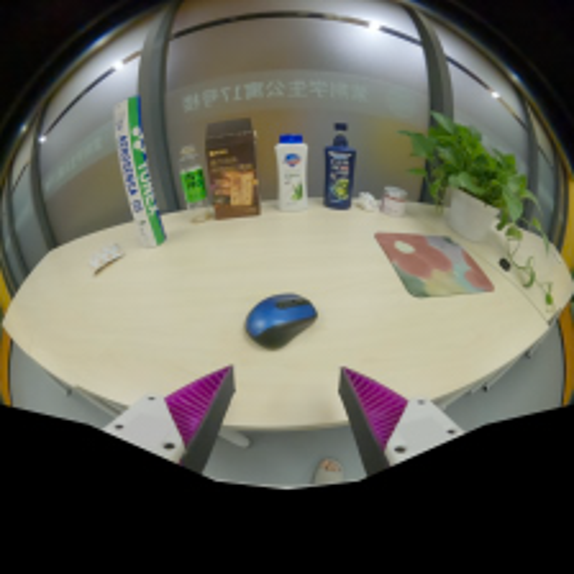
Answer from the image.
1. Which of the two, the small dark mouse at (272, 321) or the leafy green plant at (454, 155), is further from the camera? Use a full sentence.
In terms of distance to the camera, between the small dark mouse at (272, 321) and the leafy green plant at (454, 155) the larger belongs to the leafy green plant.
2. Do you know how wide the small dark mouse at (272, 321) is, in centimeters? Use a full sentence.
To grasp the small dark mouse at (272, 321), the gripper must open about 7.6 cm.
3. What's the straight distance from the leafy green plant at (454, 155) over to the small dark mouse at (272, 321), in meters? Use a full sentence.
The distance separating the leafy green plant at (454, 155) and the small dark mouse at (272, 321) is roughly 0.551 m.
